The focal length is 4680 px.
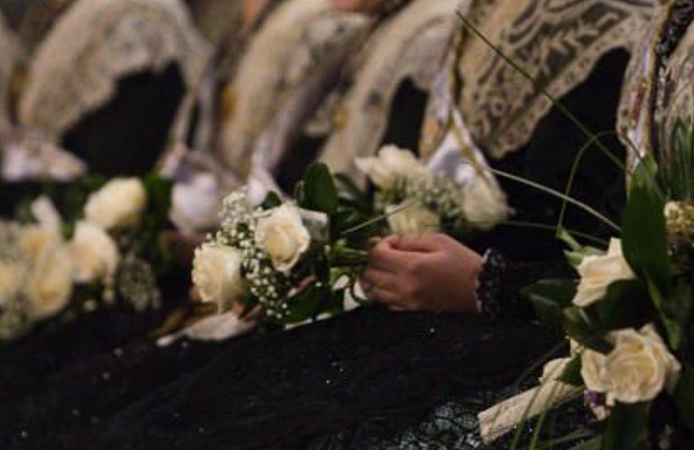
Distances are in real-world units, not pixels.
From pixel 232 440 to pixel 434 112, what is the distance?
1541mm

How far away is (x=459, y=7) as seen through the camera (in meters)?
7.90

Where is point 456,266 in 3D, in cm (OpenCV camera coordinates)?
(15, 6, 632)

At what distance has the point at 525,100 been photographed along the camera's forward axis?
715cm

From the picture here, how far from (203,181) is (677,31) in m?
2.66

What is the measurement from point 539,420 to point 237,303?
1.78m

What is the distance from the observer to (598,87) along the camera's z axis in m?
7.03

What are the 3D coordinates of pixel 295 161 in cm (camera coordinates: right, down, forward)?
(-9, -12, 852)

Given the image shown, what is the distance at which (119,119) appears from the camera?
9.83m

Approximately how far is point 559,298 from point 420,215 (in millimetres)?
1478

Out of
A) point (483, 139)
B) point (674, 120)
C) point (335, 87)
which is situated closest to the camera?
point (674, 120)

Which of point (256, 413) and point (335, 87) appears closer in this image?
point (256, 413)

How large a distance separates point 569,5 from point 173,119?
2.88 m

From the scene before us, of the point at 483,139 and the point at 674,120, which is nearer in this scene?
the point at 674,120

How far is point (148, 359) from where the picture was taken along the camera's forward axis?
23.6 feet

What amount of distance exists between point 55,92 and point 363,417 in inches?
169

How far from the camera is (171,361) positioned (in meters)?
7.14

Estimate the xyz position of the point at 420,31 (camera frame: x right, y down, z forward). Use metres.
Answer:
(0.13, -0.33, 8.04)

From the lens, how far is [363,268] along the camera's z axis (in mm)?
6548

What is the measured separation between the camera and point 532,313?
621 cm

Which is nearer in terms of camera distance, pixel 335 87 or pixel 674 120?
pixel 674 120

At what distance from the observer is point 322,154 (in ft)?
27.1

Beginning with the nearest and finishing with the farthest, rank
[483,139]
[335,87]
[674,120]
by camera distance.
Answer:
[674,120] → [483,139] → [335,87]
